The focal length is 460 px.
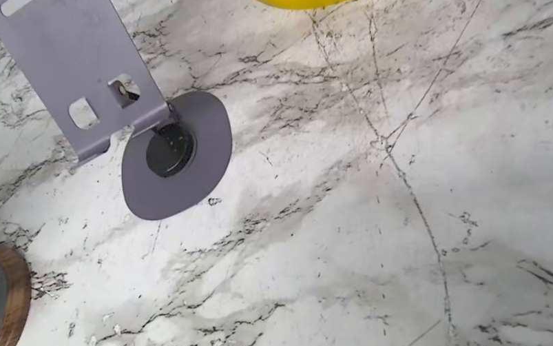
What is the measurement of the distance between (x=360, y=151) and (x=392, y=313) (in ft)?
0.267

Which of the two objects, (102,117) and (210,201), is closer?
(102,117)

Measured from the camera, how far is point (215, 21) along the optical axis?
0.344m

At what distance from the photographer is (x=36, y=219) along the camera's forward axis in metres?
0.333

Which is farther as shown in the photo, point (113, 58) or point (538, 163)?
point (113, 58)

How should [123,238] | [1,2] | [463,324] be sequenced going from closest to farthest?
1. [463,324]
2. [1,2]
3. [123,238]

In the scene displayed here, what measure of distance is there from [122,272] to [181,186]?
62 mm

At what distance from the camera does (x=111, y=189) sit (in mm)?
313

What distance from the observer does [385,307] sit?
20.7cm

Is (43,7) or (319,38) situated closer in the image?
(43,7)

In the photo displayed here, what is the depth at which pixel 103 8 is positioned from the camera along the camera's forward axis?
0.225 metres

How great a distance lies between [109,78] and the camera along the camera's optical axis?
238 millimetres

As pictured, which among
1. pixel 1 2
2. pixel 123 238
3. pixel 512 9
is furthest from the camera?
pixel 123 238

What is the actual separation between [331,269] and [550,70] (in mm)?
131

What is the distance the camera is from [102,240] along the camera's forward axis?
29.7 cm

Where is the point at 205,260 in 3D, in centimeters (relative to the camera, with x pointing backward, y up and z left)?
(-25.8, -4.7, 4.1)

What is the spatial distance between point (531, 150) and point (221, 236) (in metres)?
0.157

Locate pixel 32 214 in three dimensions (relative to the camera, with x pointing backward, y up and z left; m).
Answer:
(-0.339, -0.030, 0.185)

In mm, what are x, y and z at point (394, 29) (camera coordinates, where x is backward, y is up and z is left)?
(-276, 72, -65)

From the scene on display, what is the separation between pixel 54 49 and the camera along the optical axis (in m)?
0.231

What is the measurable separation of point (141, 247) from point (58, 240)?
0.077 m

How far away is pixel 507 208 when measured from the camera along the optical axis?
20.7cm

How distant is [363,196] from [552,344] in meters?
0.100
